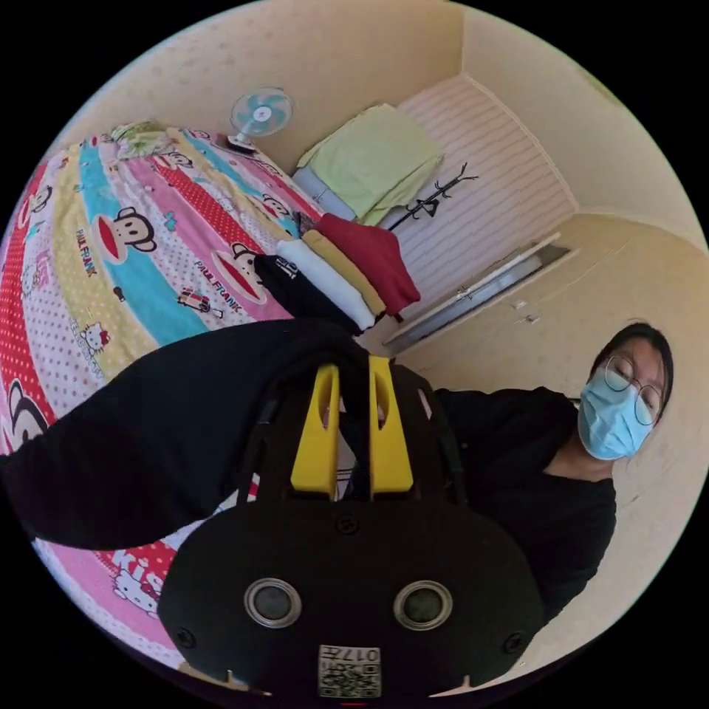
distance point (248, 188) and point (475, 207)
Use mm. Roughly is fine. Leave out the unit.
2197
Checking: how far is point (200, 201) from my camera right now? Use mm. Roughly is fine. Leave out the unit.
432
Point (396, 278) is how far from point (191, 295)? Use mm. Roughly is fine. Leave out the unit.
525
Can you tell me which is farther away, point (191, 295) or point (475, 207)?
point (475, 207)
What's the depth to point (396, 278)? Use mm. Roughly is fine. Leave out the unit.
575
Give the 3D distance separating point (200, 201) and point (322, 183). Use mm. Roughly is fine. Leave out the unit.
1744
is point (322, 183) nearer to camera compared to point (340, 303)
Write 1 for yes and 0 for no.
0
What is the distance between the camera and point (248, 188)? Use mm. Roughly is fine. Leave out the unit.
650
